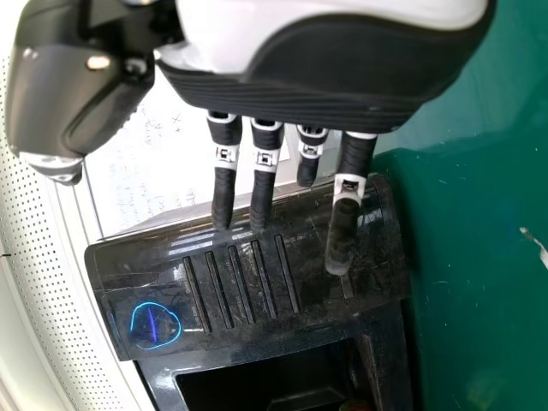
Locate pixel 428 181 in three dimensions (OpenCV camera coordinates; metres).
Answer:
(0.089, -0.013, 0.207)

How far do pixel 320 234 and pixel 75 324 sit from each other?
0.599 m

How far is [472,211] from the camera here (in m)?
0.166

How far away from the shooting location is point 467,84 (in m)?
0.145

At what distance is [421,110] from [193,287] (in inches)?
7.88

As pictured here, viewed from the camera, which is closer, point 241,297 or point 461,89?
point 461,89

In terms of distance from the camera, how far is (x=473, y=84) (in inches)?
5.52

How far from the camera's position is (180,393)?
0.817 ft

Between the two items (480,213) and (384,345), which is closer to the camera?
(480,213)

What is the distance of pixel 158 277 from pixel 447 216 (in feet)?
0.677

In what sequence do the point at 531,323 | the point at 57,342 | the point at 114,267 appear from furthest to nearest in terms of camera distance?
the point at 57,342, the point at 114,267, the point at 531,323

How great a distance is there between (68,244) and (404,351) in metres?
0.605

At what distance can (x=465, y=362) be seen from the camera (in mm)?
198

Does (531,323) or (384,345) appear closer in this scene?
(531,323)

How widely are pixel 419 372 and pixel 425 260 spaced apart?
5.45 inches

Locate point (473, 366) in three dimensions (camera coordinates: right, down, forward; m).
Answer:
(0.123, 0.116, 0.188)

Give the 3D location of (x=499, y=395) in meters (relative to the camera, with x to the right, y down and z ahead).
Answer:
(0.128, 0.123, 0.156)

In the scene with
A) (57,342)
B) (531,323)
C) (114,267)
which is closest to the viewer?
(531,323)

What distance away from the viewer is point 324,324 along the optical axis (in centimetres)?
26.3

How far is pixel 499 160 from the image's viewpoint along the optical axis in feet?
0.445

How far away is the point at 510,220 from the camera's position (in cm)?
13.6

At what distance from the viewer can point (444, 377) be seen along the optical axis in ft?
0.766

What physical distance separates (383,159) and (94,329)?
2.055ft
